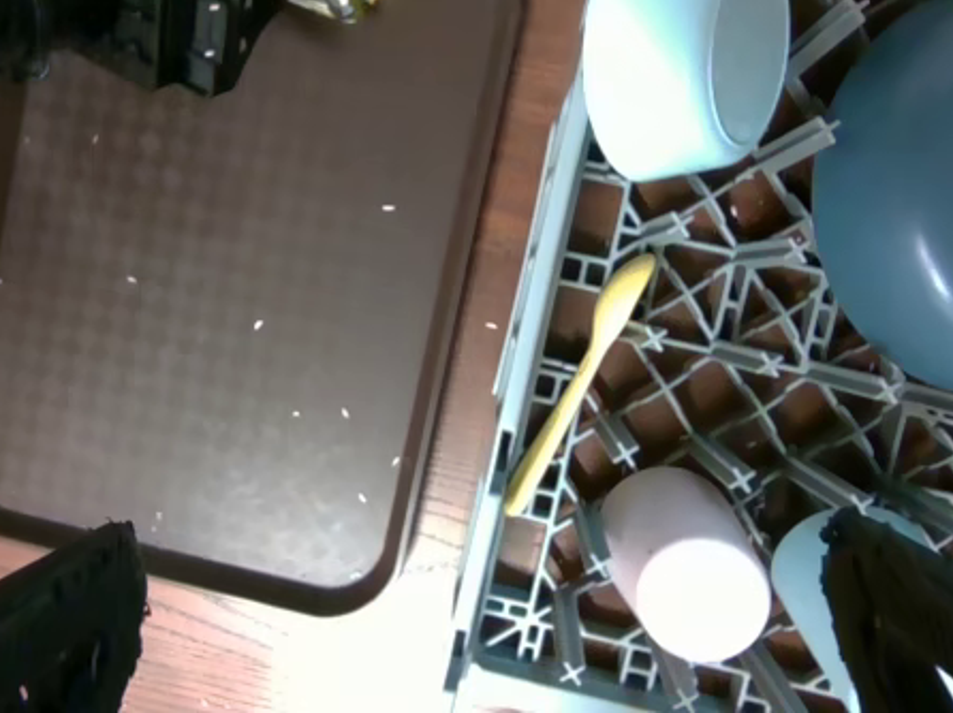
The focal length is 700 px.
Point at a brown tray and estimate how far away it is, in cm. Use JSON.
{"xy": [221, 308], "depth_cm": 41.6}
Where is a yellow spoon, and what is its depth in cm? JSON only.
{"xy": [580, 383], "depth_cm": 37.3}
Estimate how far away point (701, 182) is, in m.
0.37
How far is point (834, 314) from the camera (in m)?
0.38
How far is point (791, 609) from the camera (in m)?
0.35
